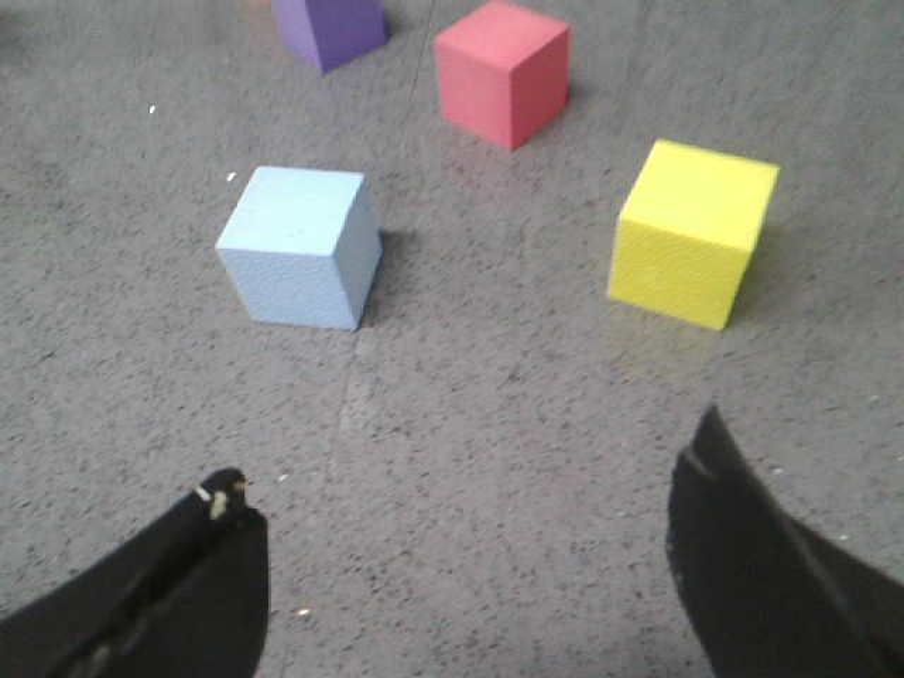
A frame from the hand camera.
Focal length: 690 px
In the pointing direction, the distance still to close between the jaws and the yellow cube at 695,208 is 22.3cm.
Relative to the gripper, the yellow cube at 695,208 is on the right.
